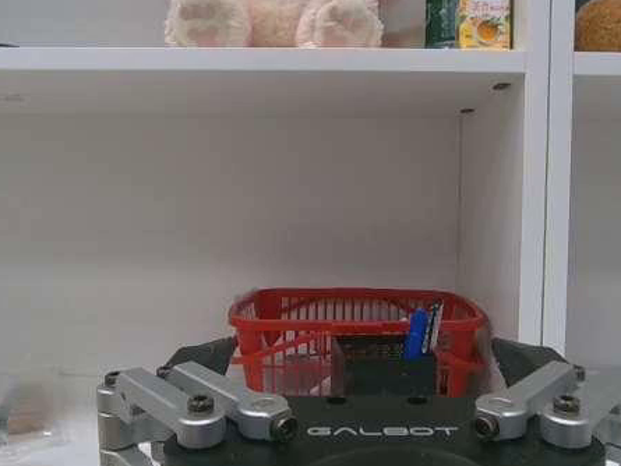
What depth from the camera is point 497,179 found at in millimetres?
497

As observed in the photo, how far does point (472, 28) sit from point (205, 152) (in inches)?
13.98

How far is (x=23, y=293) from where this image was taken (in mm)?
702

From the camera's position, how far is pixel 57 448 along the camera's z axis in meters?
0.51

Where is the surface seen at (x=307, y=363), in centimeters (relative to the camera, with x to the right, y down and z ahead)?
(-0.2, 12.0, 50.5)

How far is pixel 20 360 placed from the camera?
70.8 centimetres

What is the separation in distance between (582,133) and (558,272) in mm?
300

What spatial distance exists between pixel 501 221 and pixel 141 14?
494mm

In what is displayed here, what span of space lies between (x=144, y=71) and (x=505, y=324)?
1.214ft

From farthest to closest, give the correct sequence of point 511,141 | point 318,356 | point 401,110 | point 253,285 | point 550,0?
1. point 253,285
2. point 401,110
3. point 318,356
4. point 511,141
5. point 550,0

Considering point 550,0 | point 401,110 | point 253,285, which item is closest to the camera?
point 550,0

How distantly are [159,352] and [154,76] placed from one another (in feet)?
1.23

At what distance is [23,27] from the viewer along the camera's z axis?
0.68 m

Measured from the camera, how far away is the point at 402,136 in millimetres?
659

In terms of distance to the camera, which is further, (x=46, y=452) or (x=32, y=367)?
(x=32, y=367)

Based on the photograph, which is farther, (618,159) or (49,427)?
(618,159)

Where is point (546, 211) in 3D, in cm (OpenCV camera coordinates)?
(18.8, -1.7, 42.5)

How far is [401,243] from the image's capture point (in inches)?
26.39

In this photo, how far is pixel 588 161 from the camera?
25.62 inches

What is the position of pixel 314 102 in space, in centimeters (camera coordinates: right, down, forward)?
(0.5, -13.6, 56.6)

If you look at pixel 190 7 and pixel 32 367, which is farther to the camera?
pixel 32 367

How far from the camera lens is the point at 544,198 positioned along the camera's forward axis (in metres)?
0.42

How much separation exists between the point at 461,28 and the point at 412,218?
0.26 m
